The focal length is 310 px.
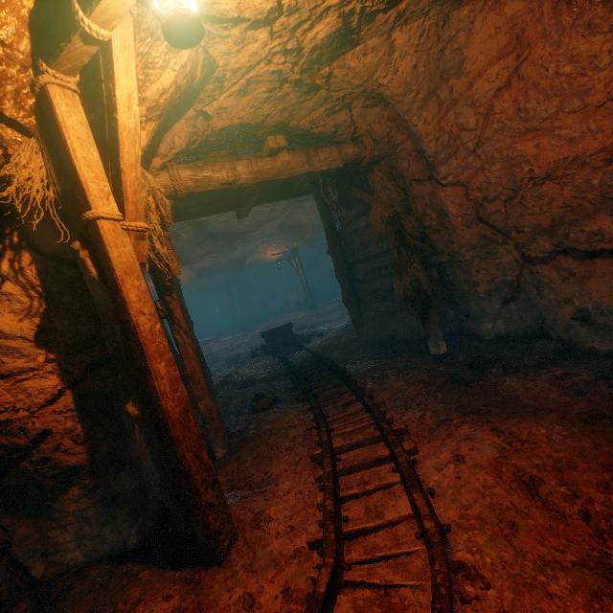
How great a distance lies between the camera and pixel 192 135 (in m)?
4.07

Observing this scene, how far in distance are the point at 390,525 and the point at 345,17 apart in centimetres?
486

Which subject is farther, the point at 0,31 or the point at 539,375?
the point at 539,375

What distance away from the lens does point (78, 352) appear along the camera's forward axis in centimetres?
294

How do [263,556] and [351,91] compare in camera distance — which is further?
[351,91]

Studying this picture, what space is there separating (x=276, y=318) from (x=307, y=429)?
20704mm

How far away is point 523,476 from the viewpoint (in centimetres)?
230

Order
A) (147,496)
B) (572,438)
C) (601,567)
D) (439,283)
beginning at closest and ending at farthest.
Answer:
1. (601,567)
2. (572,438)
3. (147,496)
4. (439,283)

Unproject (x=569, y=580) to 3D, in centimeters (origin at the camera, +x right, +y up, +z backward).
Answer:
(137, -143, -160)

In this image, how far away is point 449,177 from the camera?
4707 millimetres

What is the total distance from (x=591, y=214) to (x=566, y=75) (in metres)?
1.52

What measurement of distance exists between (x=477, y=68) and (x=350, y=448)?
16.6 feet

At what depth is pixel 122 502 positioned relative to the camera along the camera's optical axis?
126 inches

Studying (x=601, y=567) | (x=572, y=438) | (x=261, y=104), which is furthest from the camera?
(x=261, y=104)

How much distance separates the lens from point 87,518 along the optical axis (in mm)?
3105

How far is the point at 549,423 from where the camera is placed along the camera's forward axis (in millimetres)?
2752

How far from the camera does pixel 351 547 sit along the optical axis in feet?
7.29

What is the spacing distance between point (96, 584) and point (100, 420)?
4.75 ft

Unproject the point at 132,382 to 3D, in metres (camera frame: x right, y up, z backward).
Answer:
(-1.45, -0.63, -2.55)

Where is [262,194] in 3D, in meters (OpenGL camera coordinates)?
(-1.02, 2.61, -7.17)

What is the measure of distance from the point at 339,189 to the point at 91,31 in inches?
223

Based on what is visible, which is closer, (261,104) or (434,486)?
(434,486)

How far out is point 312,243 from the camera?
78.3ft
